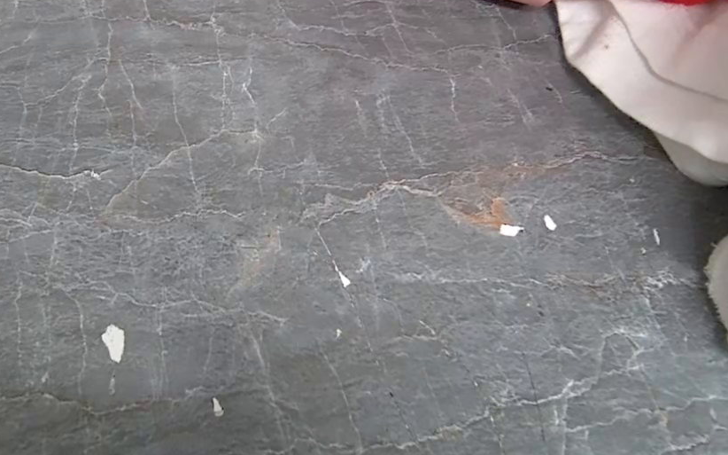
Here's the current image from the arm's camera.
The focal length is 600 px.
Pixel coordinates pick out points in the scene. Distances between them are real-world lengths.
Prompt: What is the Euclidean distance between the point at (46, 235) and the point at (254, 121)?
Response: 8.3 cm

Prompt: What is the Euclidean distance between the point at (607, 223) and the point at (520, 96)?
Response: 5.5 cm

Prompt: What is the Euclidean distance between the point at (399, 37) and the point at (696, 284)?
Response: 12.7 cm

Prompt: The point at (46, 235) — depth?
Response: 17.0 cm

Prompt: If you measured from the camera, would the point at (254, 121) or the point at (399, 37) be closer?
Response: the point at (254, 121)

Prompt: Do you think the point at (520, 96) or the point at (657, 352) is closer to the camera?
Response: the point at (657, 352)

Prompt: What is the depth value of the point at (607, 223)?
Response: 22.2 cm

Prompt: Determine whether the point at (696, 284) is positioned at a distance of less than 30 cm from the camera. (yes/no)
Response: yes

